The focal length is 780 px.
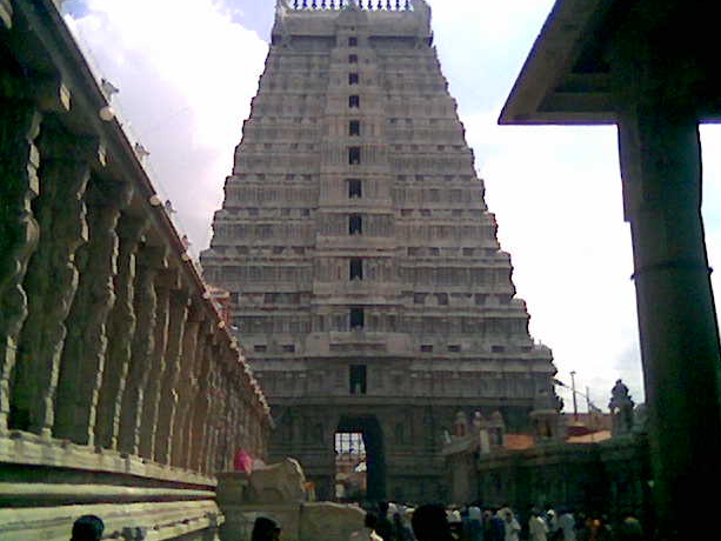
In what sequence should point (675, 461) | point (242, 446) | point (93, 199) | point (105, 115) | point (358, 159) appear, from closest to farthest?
point (675, 461) → point (105, 115) → point (93, 199) → point (242, 446) → point (358, 159)

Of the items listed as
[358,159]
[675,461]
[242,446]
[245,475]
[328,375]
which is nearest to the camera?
[675,461]

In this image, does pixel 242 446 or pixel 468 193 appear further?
pixel 468 193

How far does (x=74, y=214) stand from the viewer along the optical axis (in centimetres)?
1244

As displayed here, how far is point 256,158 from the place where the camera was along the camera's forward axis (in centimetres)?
6685

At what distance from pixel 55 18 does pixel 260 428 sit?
4390 centimetres

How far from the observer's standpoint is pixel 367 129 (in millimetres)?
68617

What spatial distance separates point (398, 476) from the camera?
181 ft

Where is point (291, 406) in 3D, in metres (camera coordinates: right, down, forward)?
(-5.05, 9.88, 57.04)

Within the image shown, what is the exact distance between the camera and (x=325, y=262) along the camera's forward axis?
6230cm

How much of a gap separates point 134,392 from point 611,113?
1297 cm

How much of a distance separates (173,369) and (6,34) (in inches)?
514

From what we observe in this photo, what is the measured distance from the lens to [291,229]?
64.3 meters

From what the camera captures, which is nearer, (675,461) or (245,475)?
(675,461)

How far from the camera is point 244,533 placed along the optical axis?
25710mm

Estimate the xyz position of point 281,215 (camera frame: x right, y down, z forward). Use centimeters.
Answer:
(-653, -453, 6489)

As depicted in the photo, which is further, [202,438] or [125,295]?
[202,438]

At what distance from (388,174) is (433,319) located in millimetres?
13353

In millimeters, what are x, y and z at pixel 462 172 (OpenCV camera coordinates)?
(8813, -8463, 67484)

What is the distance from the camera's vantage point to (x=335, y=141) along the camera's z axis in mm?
67801

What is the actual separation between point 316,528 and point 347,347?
32.3 meters

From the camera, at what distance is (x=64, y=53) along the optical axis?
10841 millimetres

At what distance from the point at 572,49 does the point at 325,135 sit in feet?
204
